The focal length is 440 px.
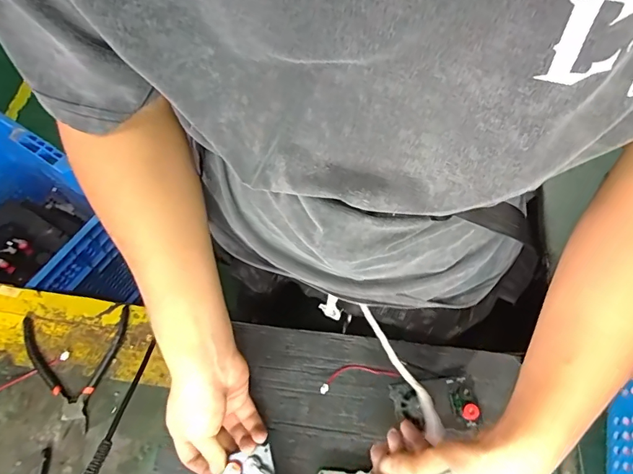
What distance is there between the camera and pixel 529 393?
31.6 cm

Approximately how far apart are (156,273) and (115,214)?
2.23 inches

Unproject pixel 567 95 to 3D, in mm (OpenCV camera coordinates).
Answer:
(118, -67, 208)

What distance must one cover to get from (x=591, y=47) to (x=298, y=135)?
0.183m

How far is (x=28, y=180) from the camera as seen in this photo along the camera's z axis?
100.5cm

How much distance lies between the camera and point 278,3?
21.4 cm

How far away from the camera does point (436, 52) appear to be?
23.7cm

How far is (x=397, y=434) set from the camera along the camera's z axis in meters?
0.410

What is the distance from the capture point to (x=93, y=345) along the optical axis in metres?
0.543

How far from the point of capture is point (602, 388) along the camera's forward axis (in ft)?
0.973

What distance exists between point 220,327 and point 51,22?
9.98 inches

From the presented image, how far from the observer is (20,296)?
56.2 centimetres

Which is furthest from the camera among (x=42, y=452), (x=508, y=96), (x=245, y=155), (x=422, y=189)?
(x=42, y=452)

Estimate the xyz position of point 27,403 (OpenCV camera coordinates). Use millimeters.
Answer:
(-337, 195, 515)

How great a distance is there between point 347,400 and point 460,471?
7.98 inches

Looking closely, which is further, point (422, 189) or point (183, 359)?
point (183, 359)

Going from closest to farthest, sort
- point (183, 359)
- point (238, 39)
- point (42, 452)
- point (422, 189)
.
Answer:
1. point (238, 39)
2. point (422, 189)
3. point (183, 359)
4. point (42, 452)

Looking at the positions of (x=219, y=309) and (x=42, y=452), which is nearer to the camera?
(x=219, y=309)

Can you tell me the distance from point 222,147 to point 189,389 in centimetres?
21.2

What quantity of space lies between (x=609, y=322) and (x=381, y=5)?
24.9cm

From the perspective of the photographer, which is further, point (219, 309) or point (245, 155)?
point (219, 309)

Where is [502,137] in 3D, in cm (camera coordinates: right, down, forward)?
(9.9, -5.3, 23.5)

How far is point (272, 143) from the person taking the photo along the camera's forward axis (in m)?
0.321
